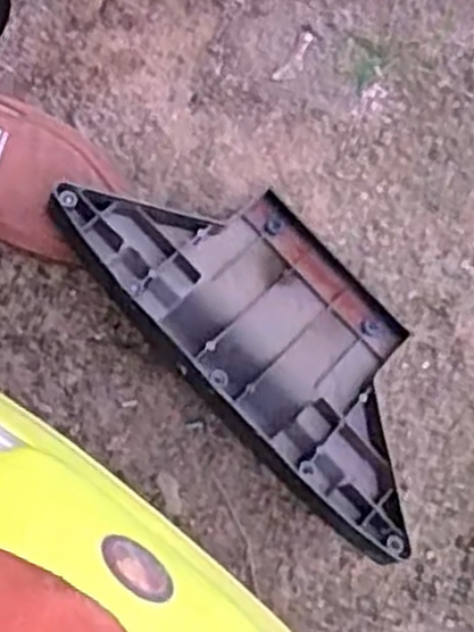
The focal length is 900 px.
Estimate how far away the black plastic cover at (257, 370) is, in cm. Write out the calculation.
Edges: (56, 188), (410, 555)
Actual size ≈ 37.2 cm
Size in pixels = √((410 - 56)² + (555 - 188)²) = 510 px
Depth = focal length · actual size / size in pixels = 900 · 37.2 / 510 = 65.6 cm
